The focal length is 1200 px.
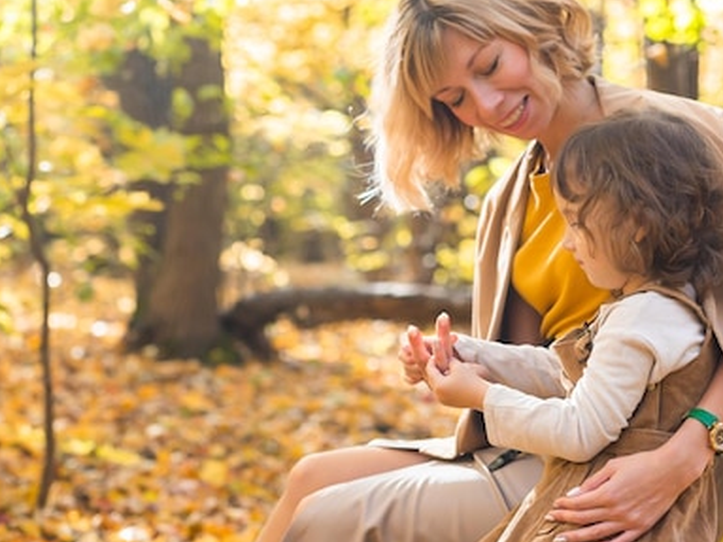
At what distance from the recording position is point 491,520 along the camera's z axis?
7.83ft

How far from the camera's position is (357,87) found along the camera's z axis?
5.02 metres

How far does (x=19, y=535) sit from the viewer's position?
4.29 meters

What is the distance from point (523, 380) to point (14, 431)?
13.2ft

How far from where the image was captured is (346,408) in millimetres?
7256

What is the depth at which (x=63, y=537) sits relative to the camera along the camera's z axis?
14.2 feet

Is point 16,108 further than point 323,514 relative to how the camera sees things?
Yes

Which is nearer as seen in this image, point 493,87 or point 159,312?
point 493,87

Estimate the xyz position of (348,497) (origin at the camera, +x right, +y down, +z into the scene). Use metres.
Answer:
(-0.03, 0.47, 2.46)

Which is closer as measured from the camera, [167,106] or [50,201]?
[50,201]

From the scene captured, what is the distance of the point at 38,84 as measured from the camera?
4.24 m

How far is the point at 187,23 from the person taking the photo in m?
4.58

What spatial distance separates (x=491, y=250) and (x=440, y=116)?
35 centimetres

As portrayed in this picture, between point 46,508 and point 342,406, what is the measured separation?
2.81 metres

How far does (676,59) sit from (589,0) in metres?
7.30

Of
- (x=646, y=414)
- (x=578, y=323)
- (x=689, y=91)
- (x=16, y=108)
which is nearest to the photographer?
(x=646, y=414)

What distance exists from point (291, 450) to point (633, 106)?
388 centimetres

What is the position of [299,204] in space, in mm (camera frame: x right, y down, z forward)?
(-679, -718, 13030)

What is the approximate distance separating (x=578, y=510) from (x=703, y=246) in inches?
20.3

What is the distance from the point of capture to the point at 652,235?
2.07 m

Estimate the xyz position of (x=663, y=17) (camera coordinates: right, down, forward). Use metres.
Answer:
(0.93, -0.78, 3.77)

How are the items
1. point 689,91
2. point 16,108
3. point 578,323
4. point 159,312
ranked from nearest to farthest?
point 578,323 → point 16,108 → point 689,91 → point 159,312

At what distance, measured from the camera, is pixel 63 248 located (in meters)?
13.1
